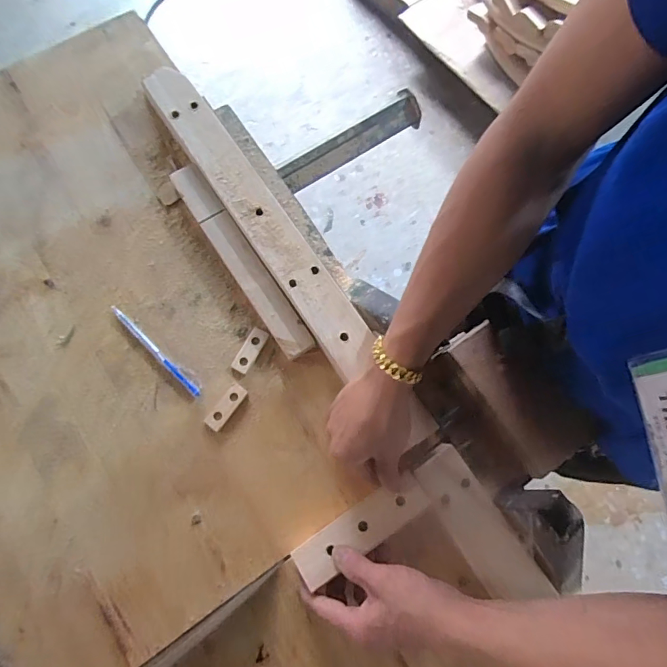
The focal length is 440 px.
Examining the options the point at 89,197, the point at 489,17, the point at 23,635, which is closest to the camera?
the point at 23,635

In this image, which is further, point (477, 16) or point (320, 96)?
point (320, 96)

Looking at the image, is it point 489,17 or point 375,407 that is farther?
point 489,17

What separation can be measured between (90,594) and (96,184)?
17.33 inches

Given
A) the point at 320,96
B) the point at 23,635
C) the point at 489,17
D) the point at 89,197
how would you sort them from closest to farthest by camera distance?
the point at 23,635 < the point at 89,197 < the point at 489,17 < the point at 320,96

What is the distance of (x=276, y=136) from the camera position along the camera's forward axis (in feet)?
4.630

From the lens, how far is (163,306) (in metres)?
0.489

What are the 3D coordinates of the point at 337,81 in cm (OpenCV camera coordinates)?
(1.2, -83.8, 144.9)

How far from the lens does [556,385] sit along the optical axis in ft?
1.398

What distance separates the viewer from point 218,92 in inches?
55.26

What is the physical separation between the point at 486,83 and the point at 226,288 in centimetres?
120.9

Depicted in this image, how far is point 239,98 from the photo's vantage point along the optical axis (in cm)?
139.0

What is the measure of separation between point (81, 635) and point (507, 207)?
1.727 feet

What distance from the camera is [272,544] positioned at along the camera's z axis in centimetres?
43.7

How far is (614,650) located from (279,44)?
164.4 centimetres

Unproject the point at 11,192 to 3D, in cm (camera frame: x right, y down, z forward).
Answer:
(-37.6, -16.5, 51.0)

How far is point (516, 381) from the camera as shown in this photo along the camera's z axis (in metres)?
0.432

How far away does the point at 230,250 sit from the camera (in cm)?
48.6

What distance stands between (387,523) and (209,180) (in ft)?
1.348

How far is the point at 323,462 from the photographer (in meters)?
0.458

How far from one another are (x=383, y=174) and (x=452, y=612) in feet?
4.204

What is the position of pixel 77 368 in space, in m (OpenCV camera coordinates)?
(-0.275, 0.038, 0.468)

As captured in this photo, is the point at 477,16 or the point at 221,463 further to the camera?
the point at 477,16
